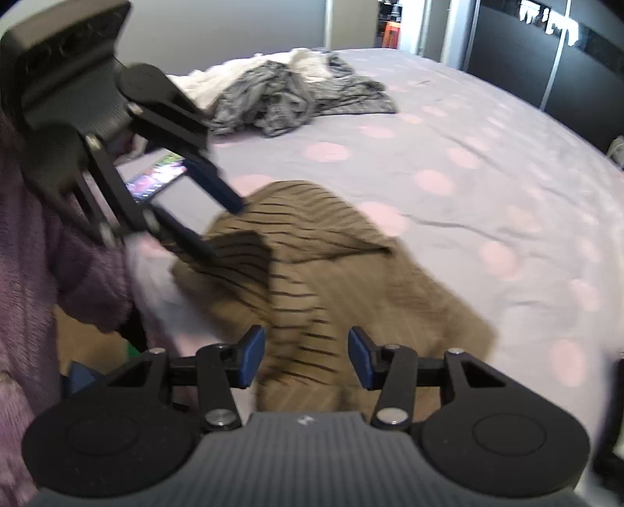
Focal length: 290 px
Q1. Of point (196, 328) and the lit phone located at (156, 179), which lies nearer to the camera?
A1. Point (196, 328).

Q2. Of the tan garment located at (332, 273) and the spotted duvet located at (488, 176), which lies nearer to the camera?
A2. The tan garment.

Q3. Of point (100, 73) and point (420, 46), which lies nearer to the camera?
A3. Point (100, 73).

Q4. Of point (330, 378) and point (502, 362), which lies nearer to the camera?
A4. Point (330, 378).

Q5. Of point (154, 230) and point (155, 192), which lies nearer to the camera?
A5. Point (154, 230).

